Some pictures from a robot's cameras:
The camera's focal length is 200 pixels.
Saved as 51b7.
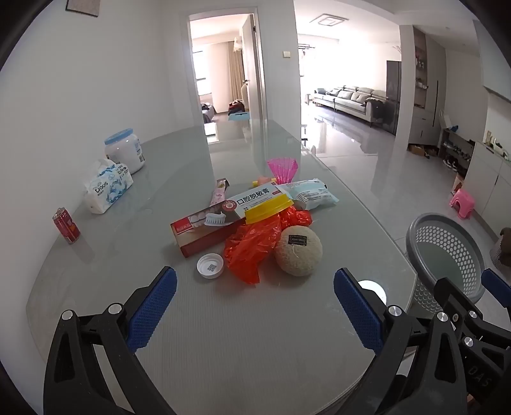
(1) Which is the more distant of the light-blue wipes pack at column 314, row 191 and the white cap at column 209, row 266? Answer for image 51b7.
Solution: Farther: the light-blue wipes pack
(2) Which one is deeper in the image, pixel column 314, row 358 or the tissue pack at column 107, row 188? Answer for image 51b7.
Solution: The tissue pack at column 107, row 188, by depth.
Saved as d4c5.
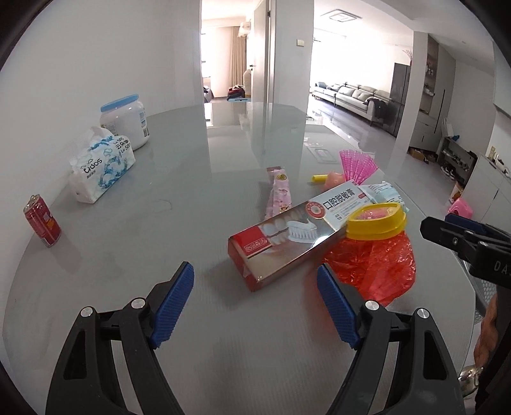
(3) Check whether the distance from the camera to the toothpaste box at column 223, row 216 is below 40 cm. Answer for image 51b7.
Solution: yep
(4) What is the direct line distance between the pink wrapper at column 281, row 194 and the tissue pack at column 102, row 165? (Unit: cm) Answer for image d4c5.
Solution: The distance is about 34.6 cm.
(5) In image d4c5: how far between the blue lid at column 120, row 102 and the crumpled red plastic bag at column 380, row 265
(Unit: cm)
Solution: Roughly 62.9 cm in a straight line.
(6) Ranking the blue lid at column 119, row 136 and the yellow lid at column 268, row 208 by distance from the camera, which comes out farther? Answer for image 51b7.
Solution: The blue lid is further away.
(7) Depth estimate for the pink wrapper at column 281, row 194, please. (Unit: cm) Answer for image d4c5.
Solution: Approximately 26.9 cm.
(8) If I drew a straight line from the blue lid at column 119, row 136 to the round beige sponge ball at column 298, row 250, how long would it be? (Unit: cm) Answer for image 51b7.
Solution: approx 68.7 cm
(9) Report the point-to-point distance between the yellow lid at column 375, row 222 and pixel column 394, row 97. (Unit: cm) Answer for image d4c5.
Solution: My estimate is 470.7 cm.
